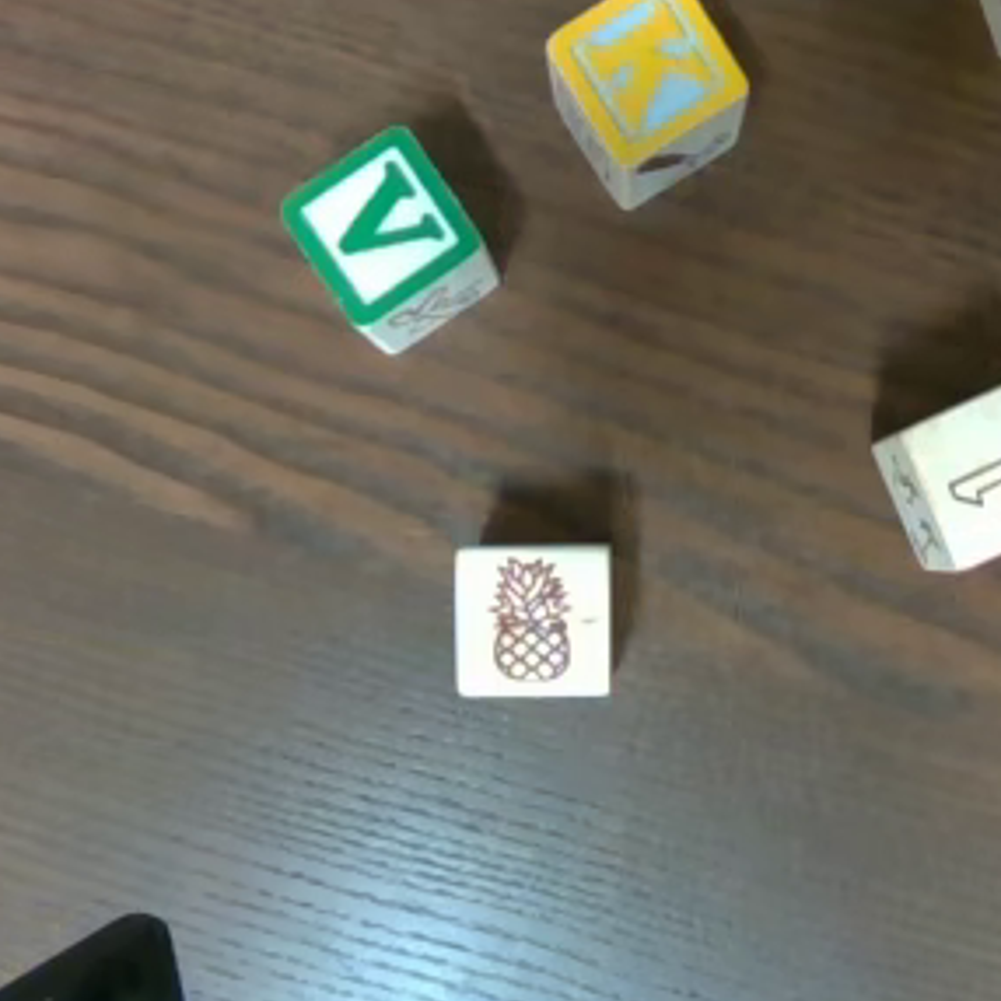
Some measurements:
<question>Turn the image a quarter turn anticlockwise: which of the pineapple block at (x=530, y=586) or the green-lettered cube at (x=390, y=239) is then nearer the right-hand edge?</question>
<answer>The pineapple block</answer>
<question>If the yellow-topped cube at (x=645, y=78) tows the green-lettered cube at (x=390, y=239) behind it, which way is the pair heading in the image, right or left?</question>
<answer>Right</answer>
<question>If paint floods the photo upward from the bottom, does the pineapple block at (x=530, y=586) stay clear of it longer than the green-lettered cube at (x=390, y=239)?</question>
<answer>No</answer>
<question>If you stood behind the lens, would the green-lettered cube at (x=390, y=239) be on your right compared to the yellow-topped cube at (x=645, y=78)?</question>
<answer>No</answer>
